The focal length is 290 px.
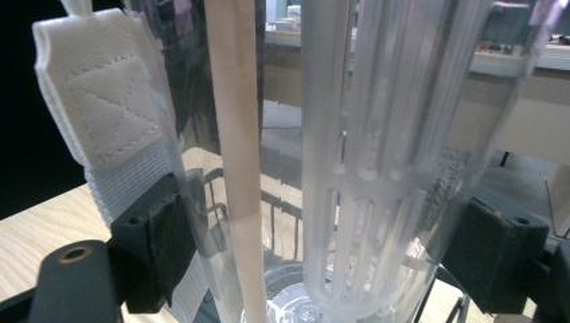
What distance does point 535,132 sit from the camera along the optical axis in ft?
3.869

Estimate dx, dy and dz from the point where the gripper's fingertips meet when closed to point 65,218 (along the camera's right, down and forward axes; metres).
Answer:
(-0.292, 0.068, 0.262)

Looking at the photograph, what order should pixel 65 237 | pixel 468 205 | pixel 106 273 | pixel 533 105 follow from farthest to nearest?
pixel 533 105, pixel 65 237, pixel 468 205, pixel 106 273

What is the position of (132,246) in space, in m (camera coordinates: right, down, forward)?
(-0.033, 0.019, 0.064)

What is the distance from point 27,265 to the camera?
31.1 centimetres

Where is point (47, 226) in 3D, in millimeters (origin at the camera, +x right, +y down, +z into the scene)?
(-295, 82, 361)

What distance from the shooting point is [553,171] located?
1632mm

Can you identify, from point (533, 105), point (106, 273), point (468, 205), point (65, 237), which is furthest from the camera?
point (533, 105)

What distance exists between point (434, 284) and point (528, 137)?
4.149 ft

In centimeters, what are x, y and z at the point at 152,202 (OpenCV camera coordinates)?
(-3.3, 1.0, 7.2)

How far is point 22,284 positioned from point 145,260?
0.338 m

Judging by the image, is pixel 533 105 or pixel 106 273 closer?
pixel 106 273

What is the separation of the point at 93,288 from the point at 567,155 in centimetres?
158.8

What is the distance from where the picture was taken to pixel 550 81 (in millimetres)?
1089

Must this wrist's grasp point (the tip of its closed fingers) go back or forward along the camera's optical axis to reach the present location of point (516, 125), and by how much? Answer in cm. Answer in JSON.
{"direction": "forward", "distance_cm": 109.9}

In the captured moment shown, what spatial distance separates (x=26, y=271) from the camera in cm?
30.4

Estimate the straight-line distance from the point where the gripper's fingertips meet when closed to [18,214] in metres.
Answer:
0.454

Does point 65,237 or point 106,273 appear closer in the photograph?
point 106,273

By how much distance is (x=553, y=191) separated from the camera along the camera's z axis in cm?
152.3

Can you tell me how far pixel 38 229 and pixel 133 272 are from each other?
0.400 m

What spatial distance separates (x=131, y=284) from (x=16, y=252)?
1.238 feet

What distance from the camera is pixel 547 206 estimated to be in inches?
58.79

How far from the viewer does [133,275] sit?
0.066 meters

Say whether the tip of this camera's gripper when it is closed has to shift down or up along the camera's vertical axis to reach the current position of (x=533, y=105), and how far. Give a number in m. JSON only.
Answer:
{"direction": "up", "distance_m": 0.227}

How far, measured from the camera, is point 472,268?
0.075 metres

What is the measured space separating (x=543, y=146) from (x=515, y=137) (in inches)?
3.82

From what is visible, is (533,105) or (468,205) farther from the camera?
(533,105)
